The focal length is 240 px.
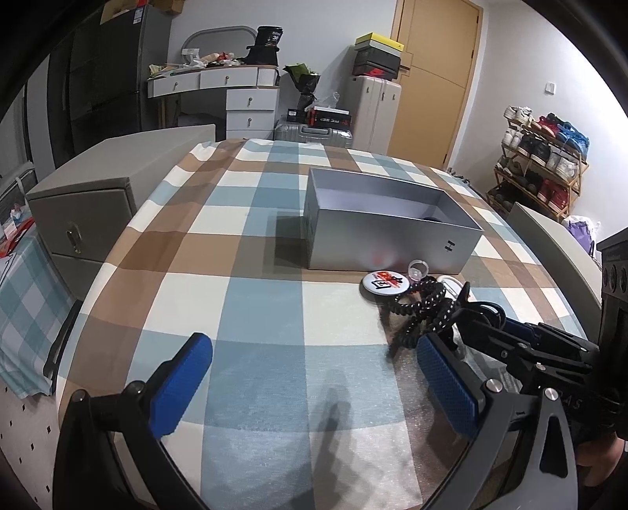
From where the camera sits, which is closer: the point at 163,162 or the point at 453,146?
the point at 163,162

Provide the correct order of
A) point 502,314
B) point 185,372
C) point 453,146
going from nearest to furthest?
point 185,372 < point 502,314 < point 453,146

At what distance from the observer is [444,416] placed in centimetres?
12.9

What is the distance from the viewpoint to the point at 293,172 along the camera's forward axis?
39.6 centimetres

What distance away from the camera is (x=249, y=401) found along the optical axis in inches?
5.05

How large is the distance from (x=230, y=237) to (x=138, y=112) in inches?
71.24

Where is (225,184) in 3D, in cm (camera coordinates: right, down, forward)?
(-13.5, -12.7, 33.4)

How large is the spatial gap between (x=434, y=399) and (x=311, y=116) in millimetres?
1452

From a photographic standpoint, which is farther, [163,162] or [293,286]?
[163,162]

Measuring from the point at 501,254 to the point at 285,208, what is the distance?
0.346 metres

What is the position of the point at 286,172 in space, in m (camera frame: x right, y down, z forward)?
(-0.049, -0.167, 0.395)

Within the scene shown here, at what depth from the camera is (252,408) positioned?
4.91 inches

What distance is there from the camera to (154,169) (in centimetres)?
29.6

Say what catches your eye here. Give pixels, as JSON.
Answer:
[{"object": "grey cabinet", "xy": [90, 196]}]

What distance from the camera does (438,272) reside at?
242 millimetres

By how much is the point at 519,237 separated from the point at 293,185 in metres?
0.521

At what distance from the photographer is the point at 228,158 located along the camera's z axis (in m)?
0.415

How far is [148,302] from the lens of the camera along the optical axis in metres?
0.165
